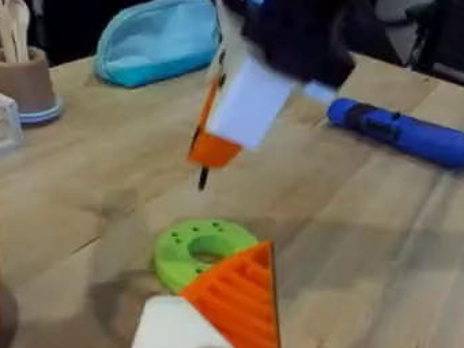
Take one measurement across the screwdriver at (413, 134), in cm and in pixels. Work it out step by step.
Physical span ≈ 4.5 cm
Edge pixels: (407, 154), (419, 119)
Span in the image = sqrt((419 - 407)^2 + (154 - 119)^2) = 37 px
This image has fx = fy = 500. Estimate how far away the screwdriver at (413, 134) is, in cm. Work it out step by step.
Depth = focal length * physical span / span in the image = 500 * 4.5 / 37 = 60.8 cm
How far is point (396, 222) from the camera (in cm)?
51.3
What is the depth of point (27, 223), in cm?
42.5
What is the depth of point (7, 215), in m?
0.431
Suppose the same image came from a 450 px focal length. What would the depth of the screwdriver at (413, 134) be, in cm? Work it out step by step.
Depth = focal length * physical span / span in the image = 450 * 4.5 / 37 = 54.7 cm
